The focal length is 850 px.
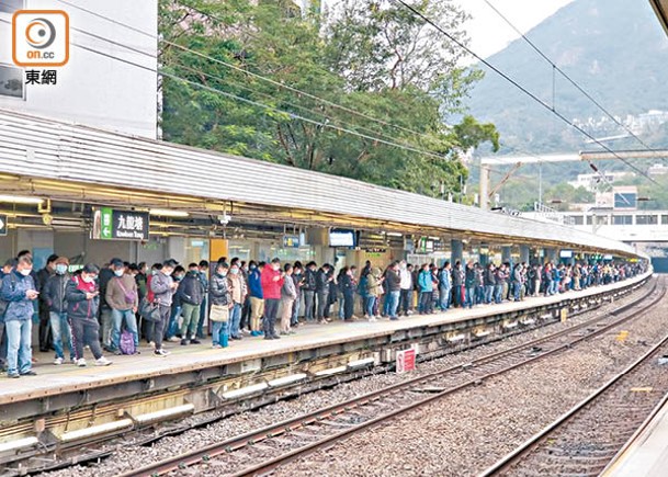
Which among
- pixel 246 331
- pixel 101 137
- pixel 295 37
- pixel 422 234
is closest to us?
pixel 101 137

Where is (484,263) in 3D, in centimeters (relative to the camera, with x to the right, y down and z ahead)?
(579, 97, 3259)

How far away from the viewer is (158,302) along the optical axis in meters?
12.2

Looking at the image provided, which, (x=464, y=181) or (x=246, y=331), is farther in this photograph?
(x=464, y=181)

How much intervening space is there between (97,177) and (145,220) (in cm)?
240

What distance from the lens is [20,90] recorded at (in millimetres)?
15984

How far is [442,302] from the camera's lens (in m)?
23.0

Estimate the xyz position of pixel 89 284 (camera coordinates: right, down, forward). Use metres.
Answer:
(-3.07, 0.58, 10.61)

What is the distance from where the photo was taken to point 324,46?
2930 cm

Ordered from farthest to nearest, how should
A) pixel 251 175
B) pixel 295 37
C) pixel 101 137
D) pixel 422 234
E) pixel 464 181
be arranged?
pixel 464 181 → pixel 295 37 → pixel 422 234 → pixel 251 175 → pixel 101 137

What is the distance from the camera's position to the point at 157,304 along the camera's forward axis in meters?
12.3

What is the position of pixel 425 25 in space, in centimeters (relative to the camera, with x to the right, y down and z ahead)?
(318, -742, 2952)

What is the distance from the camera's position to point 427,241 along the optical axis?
78.4 ft

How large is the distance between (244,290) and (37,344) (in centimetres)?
338

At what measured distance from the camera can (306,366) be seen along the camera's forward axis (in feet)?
46.6

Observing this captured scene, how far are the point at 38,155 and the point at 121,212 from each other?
9.08ft

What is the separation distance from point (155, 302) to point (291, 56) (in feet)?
53.5

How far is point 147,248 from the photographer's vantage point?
14.4 meters

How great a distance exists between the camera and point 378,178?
28234 millimetres

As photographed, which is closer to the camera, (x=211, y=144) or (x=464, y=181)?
(x=211, y=144)

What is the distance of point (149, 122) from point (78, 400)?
36.6 ft

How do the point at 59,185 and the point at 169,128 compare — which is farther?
the point at 169,128

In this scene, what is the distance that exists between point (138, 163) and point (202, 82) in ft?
55.6
